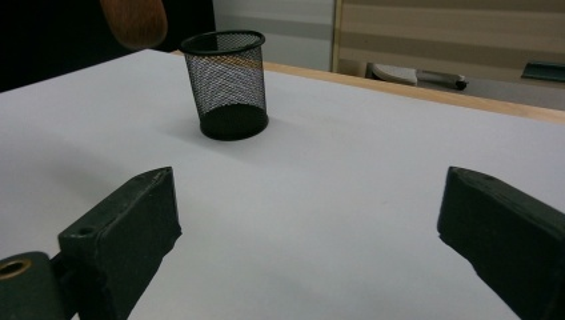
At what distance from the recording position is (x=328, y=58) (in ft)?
4.915

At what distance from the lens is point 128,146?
0.322 meters

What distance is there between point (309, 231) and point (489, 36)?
4.356ft

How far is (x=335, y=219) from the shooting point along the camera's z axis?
0.226 metres

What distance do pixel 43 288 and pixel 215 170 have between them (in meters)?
0.233

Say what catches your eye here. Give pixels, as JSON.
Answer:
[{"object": "handle", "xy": [136, 22]}, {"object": "mesh cup", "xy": [225, 83]}]

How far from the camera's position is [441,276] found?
184 mm

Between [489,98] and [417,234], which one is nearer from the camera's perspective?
[417,234]

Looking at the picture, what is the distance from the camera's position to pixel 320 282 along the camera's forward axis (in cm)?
18.4

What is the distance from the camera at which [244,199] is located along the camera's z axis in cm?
24.7

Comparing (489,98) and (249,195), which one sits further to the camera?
(489,98)

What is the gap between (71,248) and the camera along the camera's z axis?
57mm

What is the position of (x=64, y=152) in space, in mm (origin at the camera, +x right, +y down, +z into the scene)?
(-237, -8, 314)

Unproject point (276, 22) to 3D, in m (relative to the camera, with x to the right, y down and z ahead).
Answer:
(-0.029, -0.734, 1.542)

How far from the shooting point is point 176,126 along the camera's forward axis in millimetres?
357

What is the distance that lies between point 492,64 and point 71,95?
1.429 m

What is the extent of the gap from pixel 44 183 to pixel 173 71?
31.1cm

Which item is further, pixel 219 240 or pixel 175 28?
pixel 175 28
